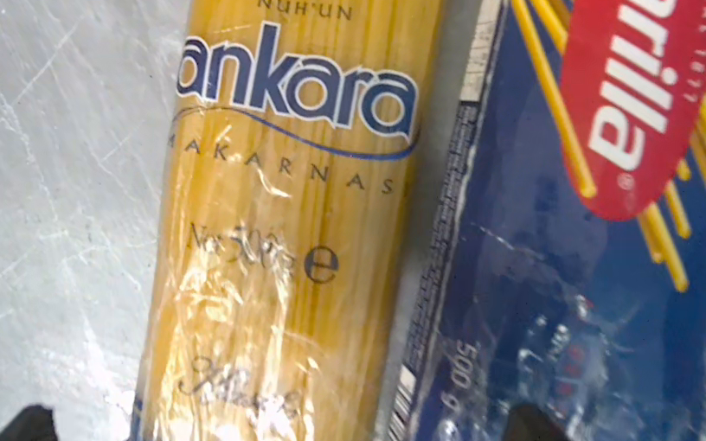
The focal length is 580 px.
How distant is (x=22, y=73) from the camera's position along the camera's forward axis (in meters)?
0.199

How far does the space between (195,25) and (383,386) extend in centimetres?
12.1

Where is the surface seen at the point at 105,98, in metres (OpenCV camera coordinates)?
(-0.088, -0.041, 0.196)

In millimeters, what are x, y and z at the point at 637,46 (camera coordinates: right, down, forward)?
(65, -39, 139)

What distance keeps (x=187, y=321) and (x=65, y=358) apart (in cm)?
6.9

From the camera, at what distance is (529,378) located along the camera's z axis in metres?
0.149

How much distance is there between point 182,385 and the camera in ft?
0.564

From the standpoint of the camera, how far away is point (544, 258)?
14.6cm

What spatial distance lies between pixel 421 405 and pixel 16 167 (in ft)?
0.516

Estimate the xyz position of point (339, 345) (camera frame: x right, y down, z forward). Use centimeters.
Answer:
(-0.5, 3.0, 16.9)

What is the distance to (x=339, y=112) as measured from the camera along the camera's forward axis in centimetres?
16.1

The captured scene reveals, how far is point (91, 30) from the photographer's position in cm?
19.4

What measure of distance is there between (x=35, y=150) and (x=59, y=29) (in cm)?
4.2

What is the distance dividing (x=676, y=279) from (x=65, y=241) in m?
0.185

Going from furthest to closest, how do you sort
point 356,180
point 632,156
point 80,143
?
point 80,143 > point 356,180 > point 632,156

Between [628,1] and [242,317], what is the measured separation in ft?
0.406

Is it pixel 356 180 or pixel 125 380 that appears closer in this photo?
pixel 356 180

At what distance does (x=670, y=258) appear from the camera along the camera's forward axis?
0.478 feet

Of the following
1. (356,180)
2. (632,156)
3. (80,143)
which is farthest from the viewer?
(80,143)

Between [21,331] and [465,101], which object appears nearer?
[465,101]

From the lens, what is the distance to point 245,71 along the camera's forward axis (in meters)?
0.161

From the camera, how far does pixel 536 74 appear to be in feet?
0.473

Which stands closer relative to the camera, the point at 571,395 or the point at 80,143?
the point at 571,395
